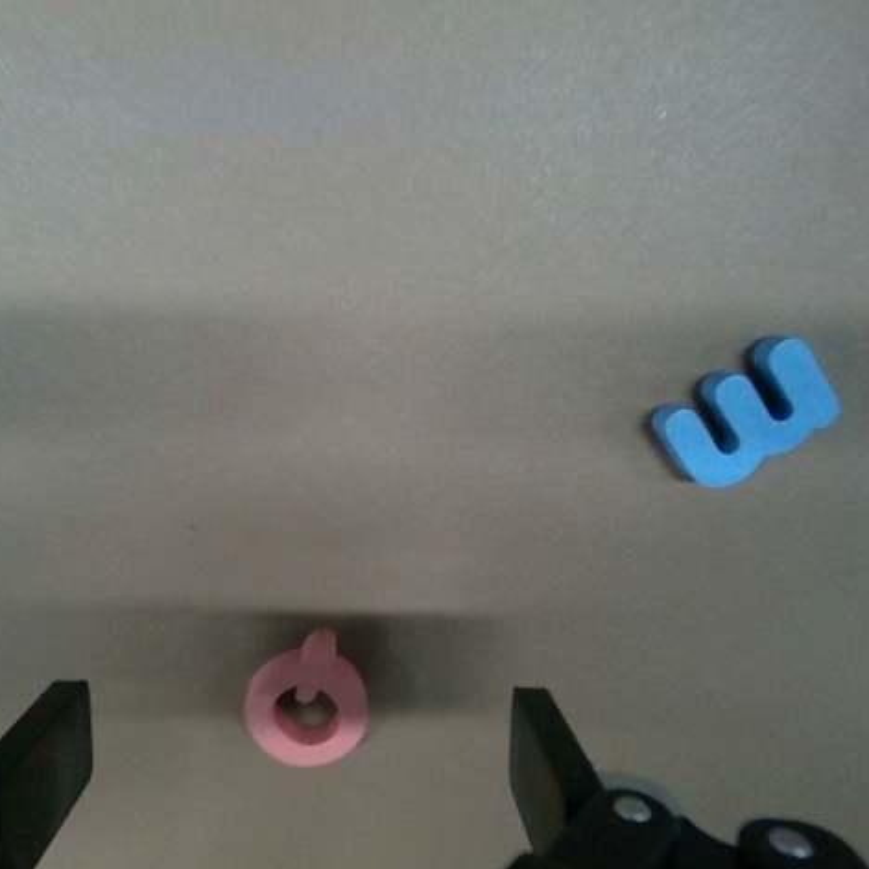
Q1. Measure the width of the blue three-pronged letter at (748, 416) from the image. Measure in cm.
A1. Something like 2.4cm.

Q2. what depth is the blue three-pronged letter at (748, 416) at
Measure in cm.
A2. I'd say 16.6cm.

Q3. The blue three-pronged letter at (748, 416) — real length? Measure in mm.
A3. Roughly 38mm.

